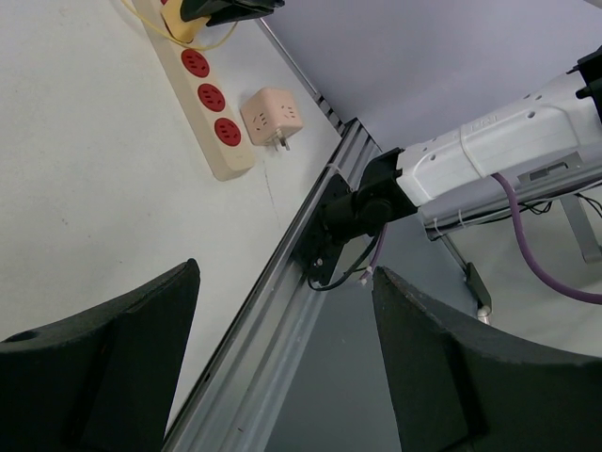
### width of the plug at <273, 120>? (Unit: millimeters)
74 mm

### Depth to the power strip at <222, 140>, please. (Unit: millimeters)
424 mm

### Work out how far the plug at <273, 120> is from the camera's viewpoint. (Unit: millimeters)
471 mm

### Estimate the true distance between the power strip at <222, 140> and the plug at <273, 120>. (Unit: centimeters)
8.2 cm

